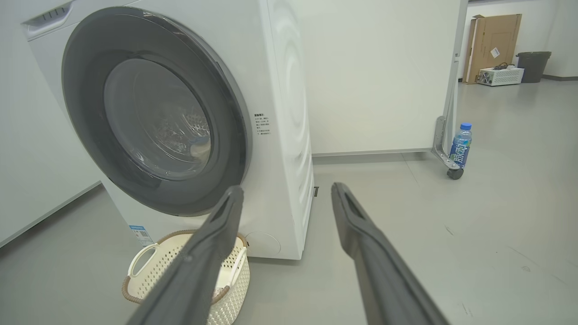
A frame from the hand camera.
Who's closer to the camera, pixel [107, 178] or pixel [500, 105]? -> pixel [107, 178]
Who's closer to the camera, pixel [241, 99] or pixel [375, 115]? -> pixel [241, 99]
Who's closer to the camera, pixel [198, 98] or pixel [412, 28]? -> pixel [198, 98]
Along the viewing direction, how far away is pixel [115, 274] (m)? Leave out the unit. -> 0.735
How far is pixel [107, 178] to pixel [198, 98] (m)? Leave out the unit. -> 0.442
